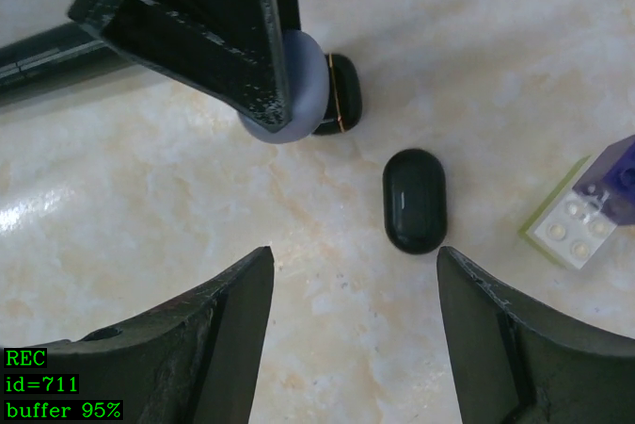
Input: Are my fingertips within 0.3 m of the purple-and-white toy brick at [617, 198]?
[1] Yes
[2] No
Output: [1] Yes
